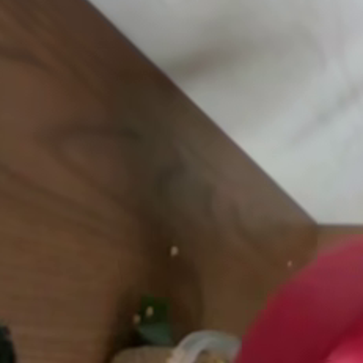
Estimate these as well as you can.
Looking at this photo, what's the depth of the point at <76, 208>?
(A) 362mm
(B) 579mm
A
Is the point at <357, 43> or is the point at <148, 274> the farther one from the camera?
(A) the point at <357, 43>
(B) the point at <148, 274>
B
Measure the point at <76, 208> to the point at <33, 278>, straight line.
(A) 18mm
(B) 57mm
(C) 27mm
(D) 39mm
B
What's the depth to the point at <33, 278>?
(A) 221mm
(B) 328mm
B
